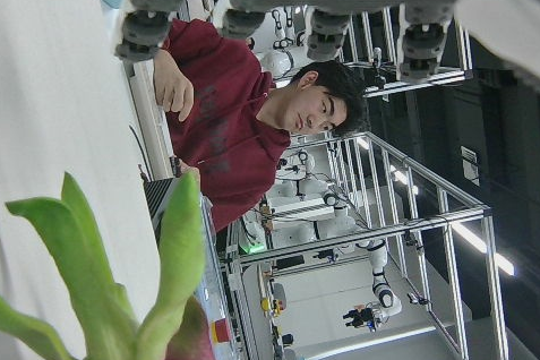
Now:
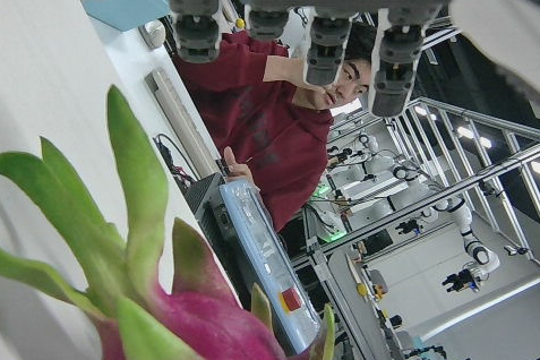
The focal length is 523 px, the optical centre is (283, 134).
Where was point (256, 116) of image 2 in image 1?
[218, 120]
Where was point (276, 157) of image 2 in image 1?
[227, 166]
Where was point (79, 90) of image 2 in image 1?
[82, 89]
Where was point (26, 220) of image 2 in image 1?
[16, 246]
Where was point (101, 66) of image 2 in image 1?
[104, 62]
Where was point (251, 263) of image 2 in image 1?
hidden
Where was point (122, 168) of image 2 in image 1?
[166, 250]
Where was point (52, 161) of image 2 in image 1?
[74, 205]
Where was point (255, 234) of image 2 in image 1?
hidden
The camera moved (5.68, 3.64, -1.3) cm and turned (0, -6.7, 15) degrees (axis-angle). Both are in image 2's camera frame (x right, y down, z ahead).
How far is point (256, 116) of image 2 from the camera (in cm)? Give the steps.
Match in image 1: (218, 120)
Lens distortion: small
With the camera's turn undone = (218, 120) rotated by (0, 6.7, -15) degrees = (277, 129)
Shift in x = 277 − 256 = 21 px
Pixels from centre = 277 − 283 = -6 px
Depth = (focal length × move right − pixels from centre × move ahead) ÷ shift = (523 × 5.68 − (-6) × (-1.3)) ÷ 21 = (2970.64 − 7.8) ÷ 21 = 2962.84 ÷ 21 = 141.1 cm
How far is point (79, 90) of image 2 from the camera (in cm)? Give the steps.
Match in image 1: (82, 89)
Lens distortion: small
With the camera's turn undone = (82, 89) rotated by (0, 6.7, -15) degrees = (144, 134)
Shift in x = 144 − 79 = 65 px
Pixels from centre = 144 − 283 = -139 px
Depth = (focal length × move right − pixels from centre × move ahead) ÷ shift = (523 × 5.68 − (-139) × (-1.3)) ÷ 65 = (2970.64 − 180.7) ÷ 65 = 2789.94 ÷ 65 = 42.9 cm
